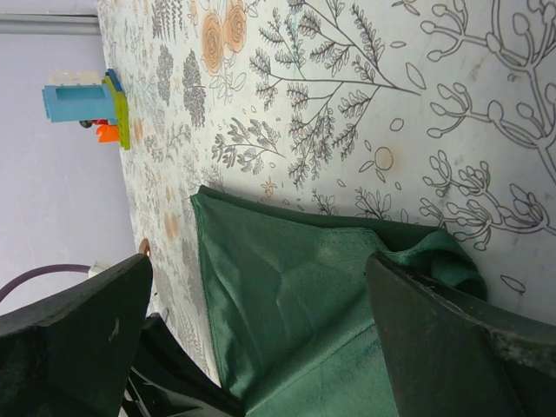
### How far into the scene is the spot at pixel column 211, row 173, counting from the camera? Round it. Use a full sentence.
The picture puts the spot at pixel column 211, row 173 at a depth of 31 centimetres.

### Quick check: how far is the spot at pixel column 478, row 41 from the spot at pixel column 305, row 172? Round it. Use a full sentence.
In the real scene, the spot at pixel column 478, row 41 and the spot at pixel column 305, row 172 are separated by 10 centimetres, point to point.

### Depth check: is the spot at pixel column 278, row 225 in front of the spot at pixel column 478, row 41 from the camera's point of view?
No

